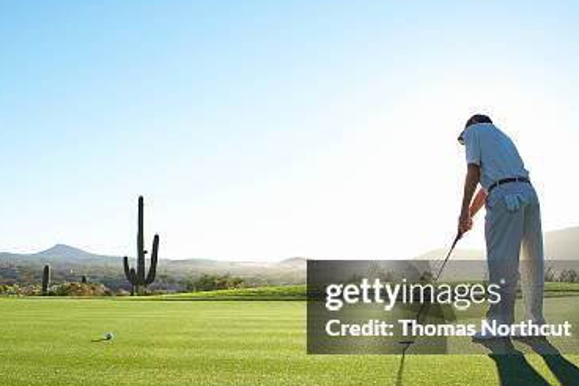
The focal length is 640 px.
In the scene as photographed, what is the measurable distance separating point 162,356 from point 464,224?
3.06 metres

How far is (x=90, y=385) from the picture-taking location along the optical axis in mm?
4028

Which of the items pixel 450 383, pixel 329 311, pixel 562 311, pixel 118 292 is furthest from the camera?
pixel 118 292

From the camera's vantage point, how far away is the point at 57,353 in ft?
18.6

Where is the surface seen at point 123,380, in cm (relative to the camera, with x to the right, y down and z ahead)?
(-112, 127, 420)

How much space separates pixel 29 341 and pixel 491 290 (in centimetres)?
476

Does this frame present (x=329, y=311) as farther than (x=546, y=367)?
Yes

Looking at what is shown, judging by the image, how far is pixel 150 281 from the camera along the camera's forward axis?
121 feet

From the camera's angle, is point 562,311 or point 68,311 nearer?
point 562,311

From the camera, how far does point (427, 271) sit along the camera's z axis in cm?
959

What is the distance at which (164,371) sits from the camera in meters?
4.65

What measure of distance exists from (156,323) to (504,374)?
20.2ft

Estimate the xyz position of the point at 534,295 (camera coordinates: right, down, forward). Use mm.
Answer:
(2159, 916, 5934)

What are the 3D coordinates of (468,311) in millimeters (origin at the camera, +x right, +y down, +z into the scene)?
(3135, 2103, 11687)

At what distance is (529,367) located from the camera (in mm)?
4617

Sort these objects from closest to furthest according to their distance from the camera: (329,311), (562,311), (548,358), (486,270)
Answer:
(548,358) → (486,270) → (562,311) → (329,311)

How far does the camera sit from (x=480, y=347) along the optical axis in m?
5.80

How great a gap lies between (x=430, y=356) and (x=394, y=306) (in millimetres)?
8286

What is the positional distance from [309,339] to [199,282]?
3549cm

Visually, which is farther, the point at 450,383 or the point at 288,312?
the point at 288,312

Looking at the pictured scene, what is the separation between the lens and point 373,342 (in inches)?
252

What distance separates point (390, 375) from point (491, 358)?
1.20 m

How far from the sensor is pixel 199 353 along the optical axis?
5620 mm
